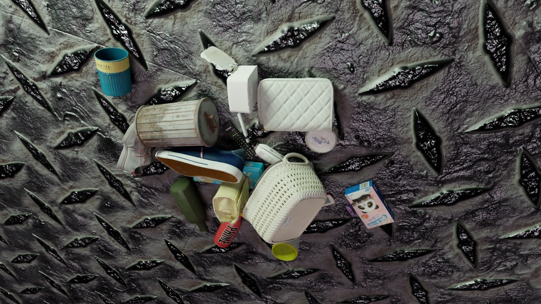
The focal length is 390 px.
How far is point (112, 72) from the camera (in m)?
0.997
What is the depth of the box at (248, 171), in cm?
118.8
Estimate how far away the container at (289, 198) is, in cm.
109.0
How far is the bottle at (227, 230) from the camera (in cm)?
131.2
